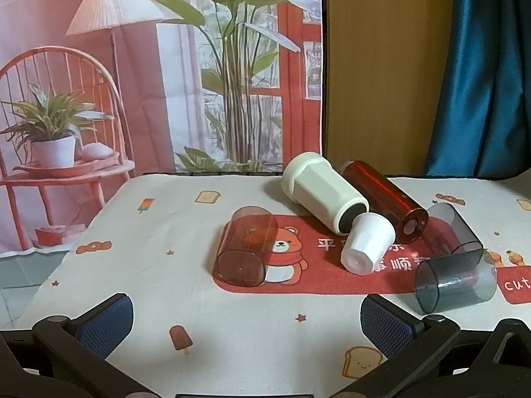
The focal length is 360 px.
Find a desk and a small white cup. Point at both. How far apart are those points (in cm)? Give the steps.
Desk: at (157, 309), depth ≈ 41.8 cm
Small white cup: at (365, 243), depth ≈ 43.1 cm
Gap across the image ≈ 27.4 cm
Depth gap = 43.1 − 41.8 = 1.3 cm
Distance = √(gap across the image² + depth gap²) = √(27.4² + 1.3²) = 27.4 cm
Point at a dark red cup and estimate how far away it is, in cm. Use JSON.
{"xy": [387, 195], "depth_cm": 52.4}
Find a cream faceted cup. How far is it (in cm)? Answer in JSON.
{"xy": [323, 191], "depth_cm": 51.8}
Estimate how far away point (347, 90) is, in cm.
77.9
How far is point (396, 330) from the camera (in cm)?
10.5
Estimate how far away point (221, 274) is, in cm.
44.8
